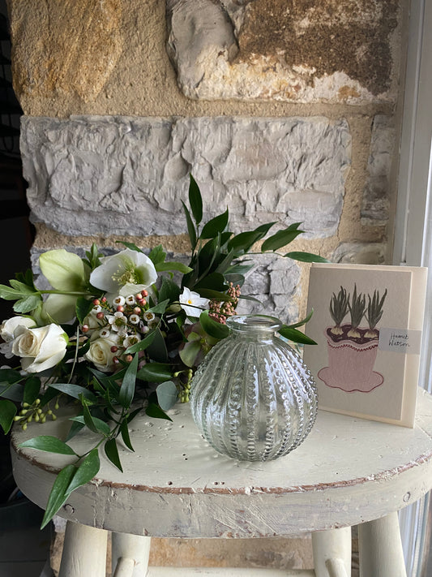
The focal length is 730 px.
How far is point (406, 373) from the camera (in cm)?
61.5
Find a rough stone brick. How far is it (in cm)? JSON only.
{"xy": [164, 160], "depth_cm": 85.7}
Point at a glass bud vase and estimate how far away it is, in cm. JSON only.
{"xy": [254, 393], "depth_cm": 54.9}
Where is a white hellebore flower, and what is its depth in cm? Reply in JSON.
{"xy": [124, 273], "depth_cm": 64.0}
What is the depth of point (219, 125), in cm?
84.5
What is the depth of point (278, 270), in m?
0.88
